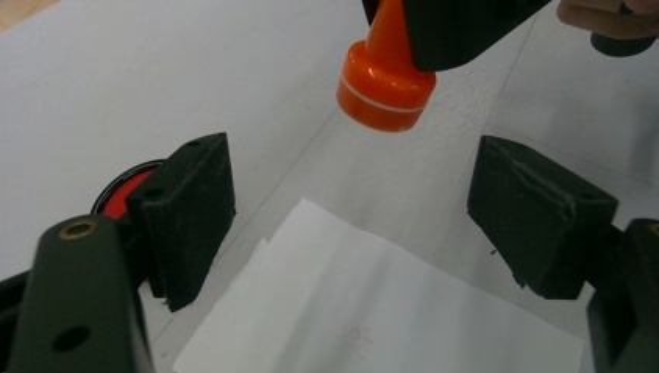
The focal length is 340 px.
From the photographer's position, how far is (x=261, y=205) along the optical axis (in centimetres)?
19.4

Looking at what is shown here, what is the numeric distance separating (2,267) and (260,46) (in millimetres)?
216

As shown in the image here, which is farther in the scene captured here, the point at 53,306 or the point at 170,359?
the point at 170,359

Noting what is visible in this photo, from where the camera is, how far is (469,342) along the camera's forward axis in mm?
153

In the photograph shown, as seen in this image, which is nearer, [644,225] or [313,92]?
[644,225]

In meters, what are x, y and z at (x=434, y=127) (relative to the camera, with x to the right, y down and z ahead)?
(0.069, -0.039, 0.223)

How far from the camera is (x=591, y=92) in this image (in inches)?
9.43

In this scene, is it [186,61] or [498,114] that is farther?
[186,61]

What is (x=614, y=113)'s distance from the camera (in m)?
0.229

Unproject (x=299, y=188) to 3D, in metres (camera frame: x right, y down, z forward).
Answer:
(-0.018, 0.001, 0.199)

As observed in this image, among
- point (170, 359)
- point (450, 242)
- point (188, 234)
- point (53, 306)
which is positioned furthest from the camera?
point (450, 242)

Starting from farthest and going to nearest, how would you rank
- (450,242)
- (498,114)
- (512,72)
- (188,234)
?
(512,72) → (498,114) → (450,242) → (188,234)

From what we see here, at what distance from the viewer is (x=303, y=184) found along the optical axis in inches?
7.91

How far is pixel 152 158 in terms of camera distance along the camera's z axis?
213mm

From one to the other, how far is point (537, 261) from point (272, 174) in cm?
15.3

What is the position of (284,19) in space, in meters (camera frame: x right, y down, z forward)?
(-0.038, -0.144, 0.292)

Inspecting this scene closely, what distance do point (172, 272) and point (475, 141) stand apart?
198mm

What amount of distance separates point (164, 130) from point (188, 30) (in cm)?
11.3

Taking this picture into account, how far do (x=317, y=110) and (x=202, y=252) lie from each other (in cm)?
16.6

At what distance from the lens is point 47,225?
0.189 m

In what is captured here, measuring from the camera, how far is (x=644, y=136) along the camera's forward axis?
0.217m

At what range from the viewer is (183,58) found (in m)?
0.267

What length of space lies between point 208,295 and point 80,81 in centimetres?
20.5
